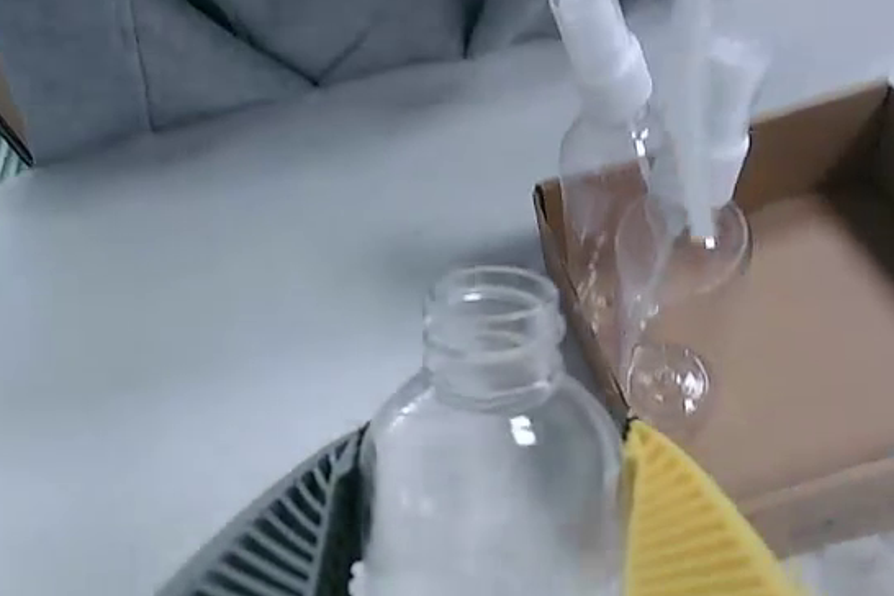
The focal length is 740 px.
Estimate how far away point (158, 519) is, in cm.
29.7
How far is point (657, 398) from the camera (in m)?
0.293
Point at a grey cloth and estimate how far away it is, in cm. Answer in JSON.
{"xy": [126, 27], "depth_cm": 34.4}
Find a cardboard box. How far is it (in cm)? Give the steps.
Location: (839, 437)
Endpoints: (830, 99), (830, 541)
Apparent span = 541 - 99 = 442 px
Real span ≈ 17.5 cm
Depth = focal length * real span / apparent span = 740 * 17.5 / 442 = 29.3 cm
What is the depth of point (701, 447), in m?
0.279
